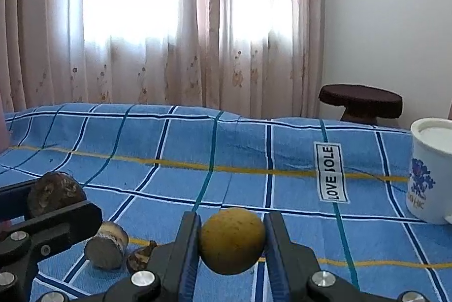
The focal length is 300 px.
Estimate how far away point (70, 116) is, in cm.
49.0
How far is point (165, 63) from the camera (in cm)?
142.9
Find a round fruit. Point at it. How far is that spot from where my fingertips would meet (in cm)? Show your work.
Where the fingertips would meet: at (231, 225), depth ≈ 12.9 cm
Round fruit: at (232, 241), depth ≈ 10.5 cm
Ahead = object depth − fingertip depth = 10.5 − 12.9 = -2.4 cm
Right of the fingertips ≈ 0.0 cm
Down from the fingertips ≈ -0.1 cm
Total distance = √(ahead² + right² + down²) = √((-2.4)² + 0.0² + (-0.1)²) = 2.4 cm
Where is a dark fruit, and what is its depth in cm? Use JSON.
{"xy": [56, 193], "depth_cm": 13.6}
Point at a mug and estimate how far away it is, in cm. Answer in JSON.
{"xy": [445, 178], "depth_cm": 24.9}
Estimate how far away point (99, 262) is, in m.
0.220
